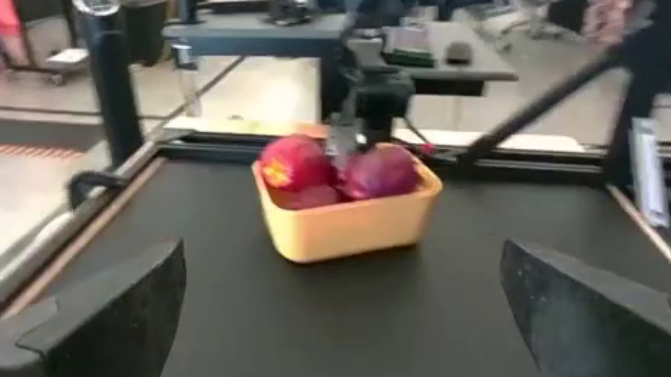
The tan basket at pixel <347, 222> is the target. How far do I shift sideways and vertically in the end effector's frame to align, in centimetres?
right by 3.5, then down by 16.8
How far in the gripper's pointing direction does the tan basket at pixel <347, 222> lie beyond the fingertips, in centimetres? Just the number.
37.0
